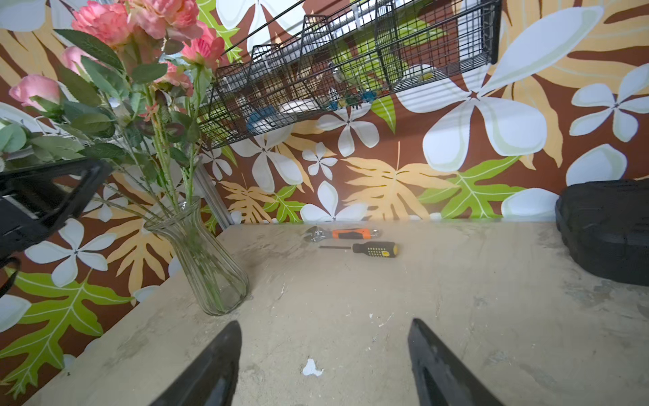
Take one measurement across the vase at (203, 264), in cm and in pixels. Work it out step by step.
Real size ≈ 21.2 cm
Endpoints: (173, 215), (232, 310)
Apparent size = √((232 − 173)² + (310 − 215)²) = 112 px
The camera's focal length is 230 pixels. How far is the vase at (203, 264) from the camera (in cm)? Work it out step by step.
Depth = focal length × real size ÷ apparent size = 230 × 21.2 ÷ 112 = 43.5 cm
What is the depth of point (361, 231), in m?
0.52
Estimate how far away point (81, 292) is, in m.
0.56
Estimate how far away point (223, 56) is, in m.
0.55
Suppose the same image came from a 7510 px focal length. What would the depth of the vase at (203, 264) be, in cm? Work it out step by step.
Depth = focal length × real size ÷ apparent size = 7510 × 21.2 ÷ 112 = 1421.5 cm
